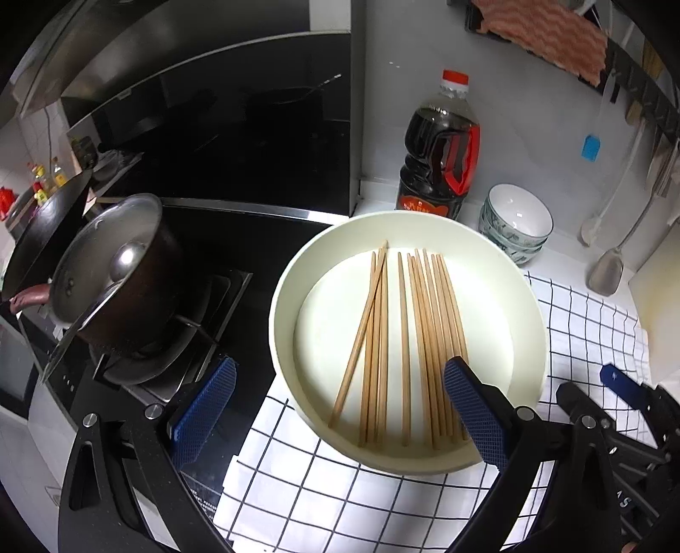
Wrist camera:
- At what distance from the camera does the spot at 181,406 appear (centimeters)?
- I'd estimate 6.7cm.
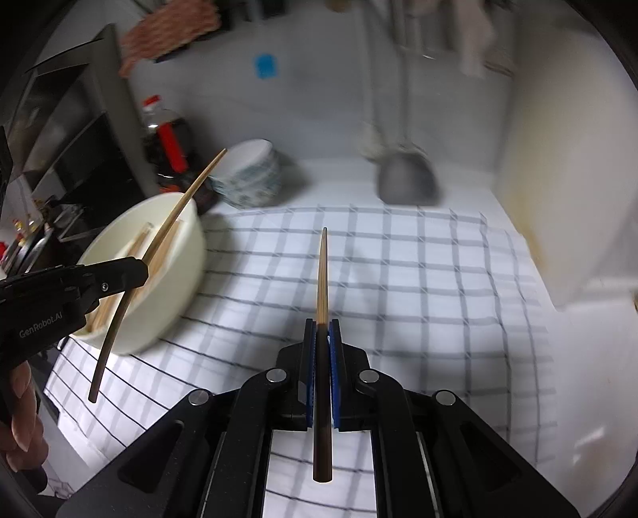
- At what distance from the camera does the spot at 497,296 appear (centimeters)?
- I'd estimate 23.4cm.
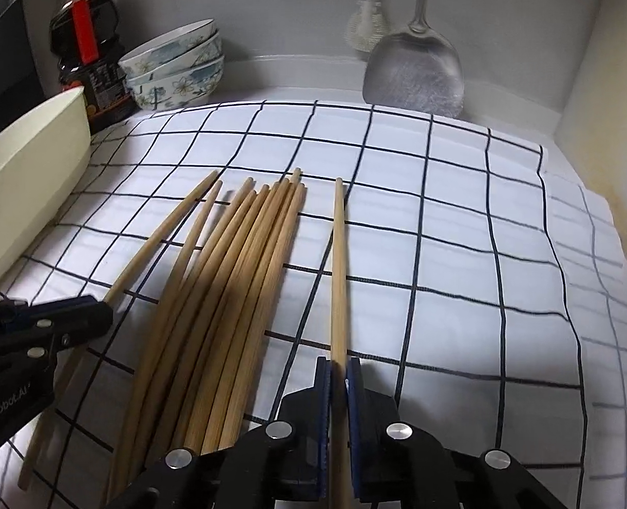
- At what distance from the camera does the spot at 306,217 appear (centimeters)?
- I'd estimate 18.5cm.
